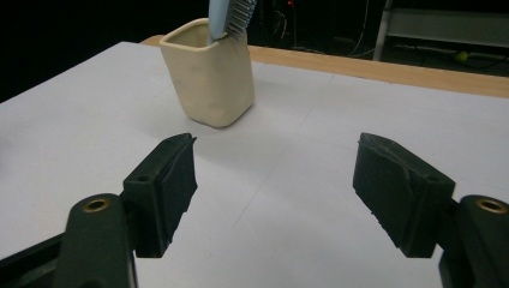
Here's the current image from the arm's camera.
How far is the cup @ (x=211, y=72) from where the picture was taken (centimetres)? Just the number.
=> 27
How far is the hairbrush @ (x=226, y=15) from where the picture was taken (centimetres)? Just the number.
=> 24
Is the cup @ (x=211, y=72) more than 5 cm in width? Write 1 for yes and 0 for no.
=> 1
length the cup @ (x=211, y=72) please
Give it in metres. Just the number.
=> 0.14
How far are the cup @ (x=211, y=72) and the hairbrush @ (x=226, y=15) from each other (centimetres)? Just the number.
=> 6
